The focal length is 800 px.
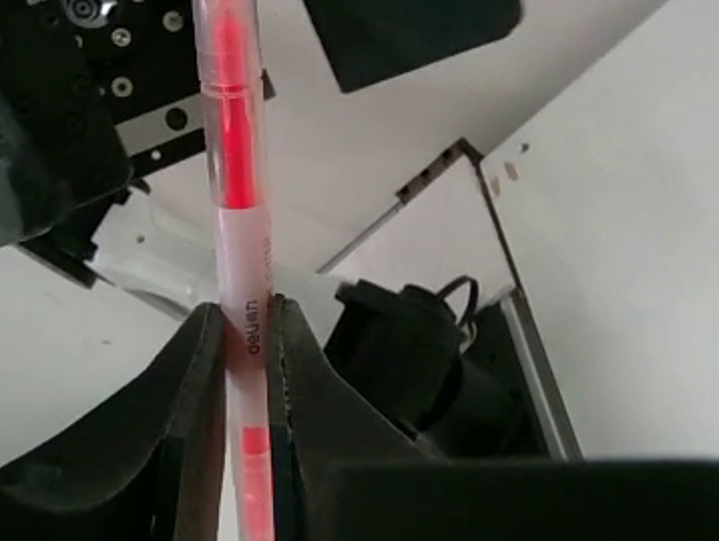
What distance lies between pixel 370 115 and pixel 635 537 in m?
0.743

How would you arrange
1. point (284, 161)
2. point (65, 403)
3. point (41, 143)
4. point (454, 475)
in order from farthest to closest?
point (65, 403) > point (284, 161) > point (41, 143) > point (454, 475)

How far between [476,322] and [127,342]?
1.559 feet

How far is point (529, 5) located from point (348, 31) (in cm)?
54.9

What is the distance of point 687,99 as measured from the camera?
0.584m

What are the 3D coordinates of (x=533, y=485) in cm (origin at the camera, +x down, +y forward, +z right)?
(0.9, 3.5, 0.7)

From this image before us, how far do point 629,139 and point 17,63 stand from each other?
20.30 inches

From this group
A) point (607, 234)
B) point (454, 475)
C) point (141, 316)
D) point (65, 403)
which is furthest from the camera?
point (65, 403)

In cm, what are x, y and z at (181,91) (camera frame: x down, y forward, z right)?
(-5.0, 21.4, -4.9)

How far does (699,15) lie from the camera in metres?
0.622

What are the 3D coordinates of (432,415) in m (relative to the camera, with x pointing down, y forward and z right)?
(0.088, 0.500, 0.044)

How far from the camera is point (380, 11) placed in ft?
0.593

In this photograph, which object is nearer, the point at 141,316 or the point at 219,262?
the point at 219,262

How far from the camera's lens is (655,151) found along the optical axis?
581mm

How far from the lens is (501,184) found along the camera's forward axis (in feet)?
2.312

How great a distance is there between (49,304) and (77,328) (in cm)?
4.6

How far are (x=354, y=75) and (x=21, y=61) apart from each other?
8.3 cm

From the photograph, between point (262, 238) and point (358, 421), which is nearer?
point (358, 421)

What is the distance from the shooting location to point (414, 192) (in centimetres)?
80.5

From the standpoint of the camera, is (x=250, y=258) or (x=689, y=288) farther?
(x=689, y=288)

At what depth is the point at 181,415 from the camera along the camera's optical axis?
0.090 meters

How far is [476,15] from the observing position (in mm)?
157

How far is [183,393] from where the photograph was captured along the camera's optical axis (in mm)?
97
